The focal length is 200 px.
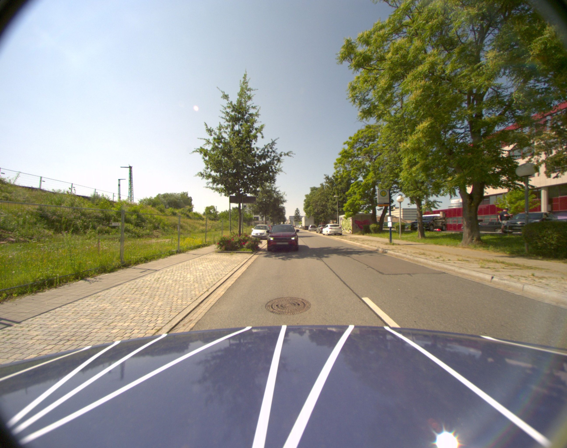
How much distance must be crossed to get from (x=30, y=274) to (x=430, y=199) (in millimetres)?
19310

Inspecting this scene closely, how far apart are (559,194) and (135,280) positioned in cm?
5352

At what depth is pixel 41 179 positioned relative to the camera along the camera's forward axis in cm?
2232

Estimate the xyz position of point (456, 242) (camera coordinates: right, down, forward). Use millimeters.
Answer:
(9530, 904, 11027)

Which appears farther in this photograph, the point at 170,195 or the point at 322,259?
the point at 170,195

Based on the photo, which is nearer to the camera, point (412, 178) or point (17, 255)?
point (17, 255)

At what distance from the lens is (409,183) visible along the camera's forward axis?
12.6 metres

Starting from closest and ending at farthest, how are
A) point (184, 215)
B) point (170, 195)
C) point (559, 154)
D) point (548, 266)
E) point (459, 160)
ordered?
point (559, 154)
point (548, 266)
point (459, 160)
point (184, 215)
point (170, 195)

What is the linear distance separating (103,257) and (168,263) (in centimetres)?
246

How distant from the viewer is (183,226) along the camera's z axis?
31.6 m

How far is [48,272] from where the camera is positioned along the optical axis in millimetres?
5077

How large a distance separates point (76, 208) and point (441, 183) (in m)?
27.1

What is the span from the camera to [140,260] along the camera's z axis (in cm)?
780

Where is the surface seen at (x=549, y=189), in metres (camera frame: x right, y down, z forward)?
(40.98, -5.69, 30.79)

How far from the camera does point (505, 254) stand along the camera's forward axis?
8.23m

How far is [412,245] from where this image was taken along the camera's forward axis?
40.9 ft

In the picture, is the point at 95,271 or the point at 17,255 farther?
the point at 17,255

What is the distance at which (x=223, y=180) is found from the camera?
10.6 m

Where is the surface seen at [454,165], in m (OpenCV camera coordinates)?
(7.95, -2.85, 9.30)

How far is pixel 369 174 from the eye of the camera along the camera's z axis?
2135 centimetres

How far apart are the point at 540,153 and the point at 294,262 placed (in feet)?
27.2

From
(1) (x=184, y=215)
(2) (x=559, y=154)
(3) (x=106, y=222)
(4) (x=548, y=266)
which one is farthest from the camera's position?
(1) (x=184, y=215)

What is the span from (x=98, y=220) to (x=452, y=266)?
25.5 m
